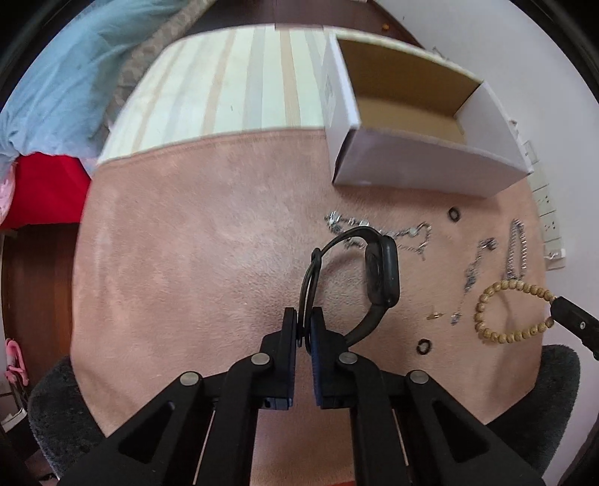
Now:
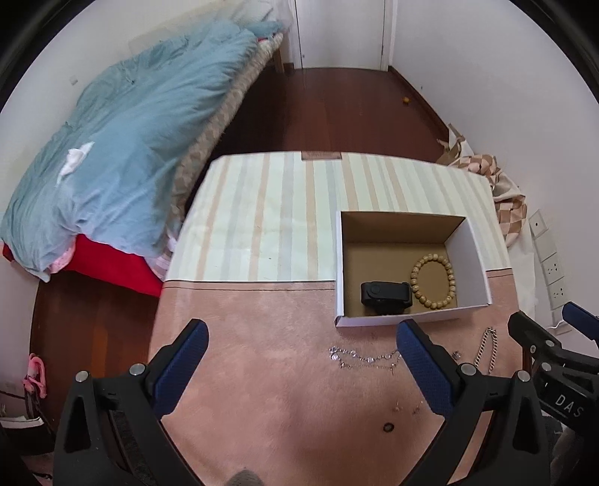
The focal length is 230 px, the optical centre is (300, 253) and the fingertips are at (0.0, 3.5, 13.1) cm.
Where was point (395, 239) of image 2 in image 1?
[399, 94]
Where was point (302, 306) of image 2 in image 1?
[279, 157]
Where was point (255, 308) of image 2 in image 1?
[209, 169]
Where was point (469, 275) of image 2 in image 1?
[493, 140]
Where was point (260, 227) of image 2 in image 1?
[220, 81]
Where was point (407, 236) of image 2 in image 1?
[413, 93]
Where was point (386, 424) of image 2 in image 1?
[420, 342]
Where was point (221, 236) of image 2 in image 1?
[169, 99]
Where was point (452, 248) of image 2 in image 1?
[465, 118]
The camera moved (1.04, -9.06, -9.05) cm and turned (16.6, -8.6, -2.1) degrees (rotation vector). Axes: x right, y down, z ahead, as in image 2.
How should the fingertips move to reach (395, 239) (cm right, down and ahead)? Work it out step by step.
Same point in image 1: (399, 94)
Lens distortion: too large to triangulate
Estimated depth: about 29.7 cm
Right of the camera: about 12.9 cm
Down from the camera: about -2.0 cm
Offset = (right, down, depth) - fingertips = (12.9, -2.0, 29.7) - (0.0, 3.5, 13.1) = (12.9, -5.5, 16.6) cm
Between the fingers? no
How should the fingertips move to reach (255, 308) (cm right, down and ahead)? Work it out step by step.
Same point in image 1: (209, 169)
Lens distortion: too large to triangulate
Estimated depth: about 28.5 cm
Right of the camera: about -5.8 cm
Down from the camera: about 7.0 cm
Offset = (right, down, depth) - fingertips = (-5.8, 7.0, 28.5) - (0.0, 3.5, 13.1) = (-5.8, 3.5, 15.4) cm
Between the fingers? no
